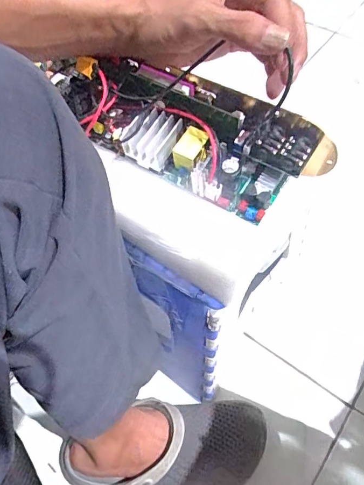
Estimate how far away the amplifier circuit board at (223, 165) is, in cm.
33.9
